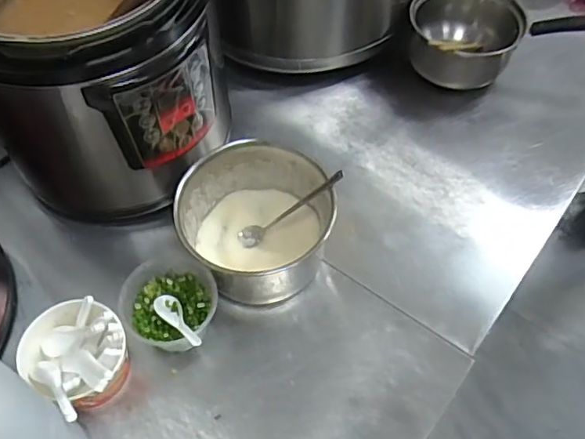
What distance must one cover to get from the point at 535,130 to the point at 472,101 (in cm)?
12.5

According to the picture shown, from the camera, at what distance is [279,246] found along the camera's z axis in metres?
0.765

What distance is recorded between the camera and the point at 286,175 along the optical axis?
777mm

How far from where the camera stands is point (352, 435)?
2.094 ft

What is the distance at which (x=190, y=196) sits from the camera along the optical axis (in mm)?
731

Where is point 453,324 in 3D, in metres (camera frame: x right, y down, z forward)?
(0.199, 0.130, 0.715)

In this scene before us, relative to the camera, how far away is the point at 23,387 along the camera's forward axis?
0.481 m

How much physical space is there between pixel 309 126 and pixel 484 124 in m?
0.270

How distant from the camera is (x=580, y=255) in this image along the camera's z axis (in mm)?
1665

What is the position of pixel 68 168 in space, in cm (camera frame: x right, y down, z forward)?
(-29.7, -6.7, 72.7)

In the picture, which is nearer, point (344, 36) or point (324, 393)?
point (324, 393)

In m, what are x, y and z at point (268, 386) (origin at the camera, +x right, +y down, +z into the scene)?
(-0.030, 0.202, 0.678)

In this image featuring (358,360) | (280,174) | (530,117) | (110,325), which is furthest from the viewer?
(530,117)

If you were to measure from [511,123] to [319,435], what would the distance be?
21.41 inches

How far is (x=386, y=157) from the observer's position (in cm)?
85.9

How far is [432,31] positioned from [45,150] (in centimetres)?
64.6

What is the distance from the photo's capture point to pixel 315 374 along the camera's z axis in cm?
68.3

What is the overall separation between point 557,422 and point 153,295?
1.187 metres

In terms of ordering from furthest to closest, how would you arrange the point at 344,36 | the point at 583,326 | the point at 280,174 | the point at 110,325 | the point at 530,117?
1. the point at 583,326
2. the point at 344,36
3. the point at 530,117
4. the point at 280,174
5. the point at 110,325

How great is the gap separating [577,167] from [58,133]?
70.6 cm

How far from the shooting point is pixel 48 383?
1.939ft

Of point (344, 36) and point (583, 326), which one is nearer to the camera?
point (344, 36)

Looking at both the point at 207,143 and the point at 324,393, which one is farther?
the point at 207,143
